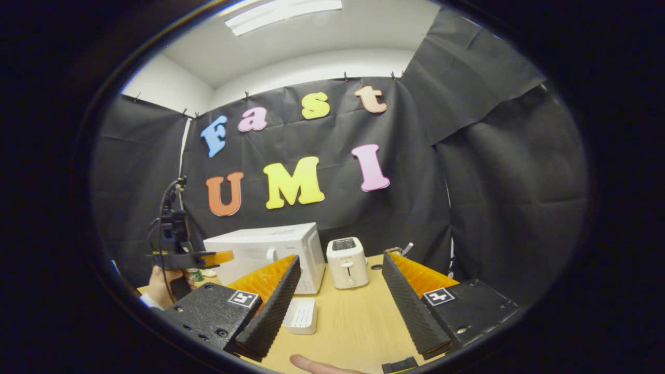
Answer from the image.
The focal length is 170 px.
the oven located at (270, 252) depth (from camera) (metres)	0.451
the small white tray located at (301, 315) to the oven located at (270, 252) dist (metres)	0.234
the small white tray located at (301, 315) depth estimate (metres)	0.311
